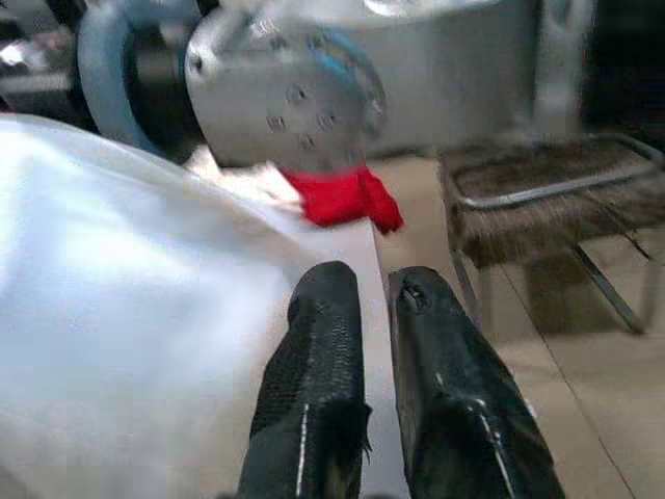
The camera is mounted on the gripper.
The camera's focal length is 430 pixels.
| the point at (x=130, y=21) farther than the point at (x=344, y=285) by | 6.0 cm |
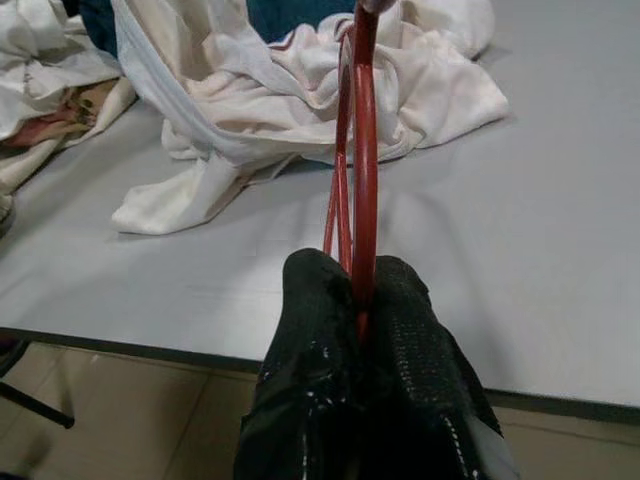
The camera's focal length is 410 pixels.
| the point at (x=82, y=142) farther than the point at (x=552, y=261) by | 28.6 cm |
